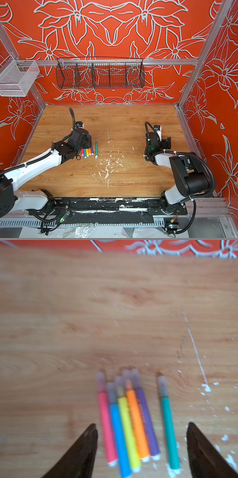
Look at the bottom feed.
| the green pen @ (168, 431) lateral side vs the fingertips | right |
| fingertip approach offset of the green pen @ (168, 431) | 0.076 m |
